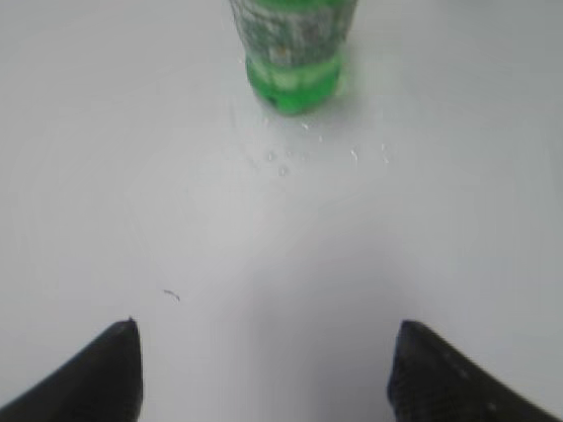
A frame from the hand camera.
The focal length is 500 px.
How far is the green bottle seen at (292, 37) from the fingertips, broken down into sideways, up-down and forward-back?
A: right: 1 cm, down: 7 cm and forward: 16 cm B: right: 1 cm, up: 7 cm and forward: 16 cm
B: right: 1 cm, up: 7 cm and forward: 16 cm
